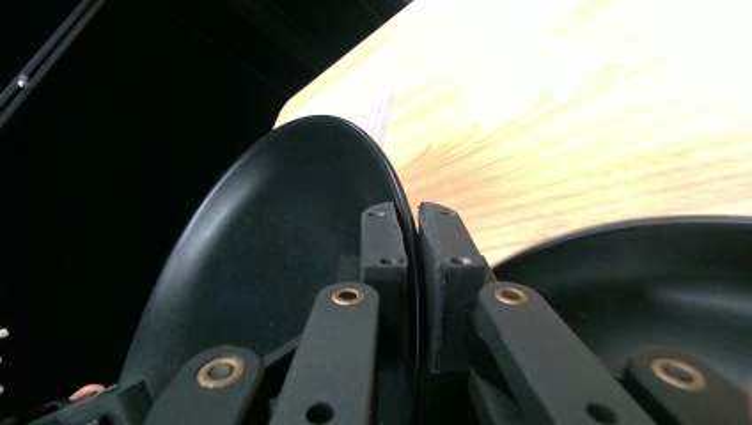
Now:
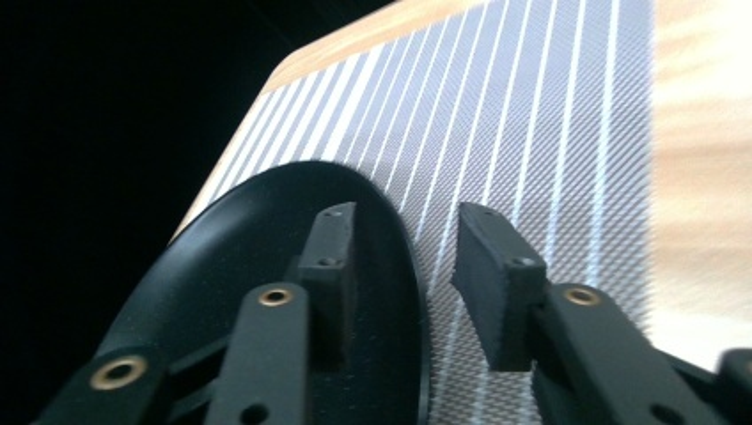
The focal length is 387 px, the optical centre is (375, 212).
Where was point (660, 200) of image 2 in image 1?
[392, 114]
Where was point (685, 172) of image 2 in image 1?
[398, 104]
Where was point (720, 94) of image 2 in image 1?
[409, 80]
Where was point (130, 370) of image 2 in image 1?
on the gripper
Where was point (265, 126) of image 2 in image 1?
hidden
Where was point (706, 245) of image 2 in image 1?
[397, 121]
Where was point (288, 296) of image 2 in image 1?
on the gripper
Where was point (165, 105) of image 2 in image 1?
[209, 159]
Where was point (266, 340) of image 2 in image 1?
on the gripper
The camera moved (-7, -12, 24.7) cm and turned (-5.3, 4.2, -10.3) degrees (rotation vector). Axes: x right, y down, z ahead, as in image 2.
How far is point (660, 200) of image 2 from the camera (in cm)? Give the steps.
Same point in image 1: (392, 114)
Lens distortion: small
With the camera's turn undone = (392, 114) rotated by (5.3, -4.2, 10.3) degrees = (385, 78)
Parallax in x = 385 - 660 = -275 px
Pixels from centre = 385 - 375 = 10 px
Depth = (focal length * move right - pixels from centre * move ahead) / parallax = (387 * (-7) - 10 * 24.7) / (-275) = (-2709 - 247) / (-275) = -2956 / (-275) = 10.7 cm
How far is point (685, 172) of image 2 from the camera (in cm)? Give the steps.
Same point in image 1: (398, 104)
Lens distortion: small
With the camera's turn undone = (398, 104) rotated by (5.3, -4.2, 10.3) degrees = (393, 68)
Parallax in x = 393 - 685 = -292 px
Pixels from centre = 393 - 375 = 18 px
Depth = (focal length * move right - pixels from centre * move ahead) / parallax = (387 * (-7) - 18 * 24.7) / (-292) = (-2709 - 444.6) / (-292) = -3153.6 / (-292) = 10.8 cm
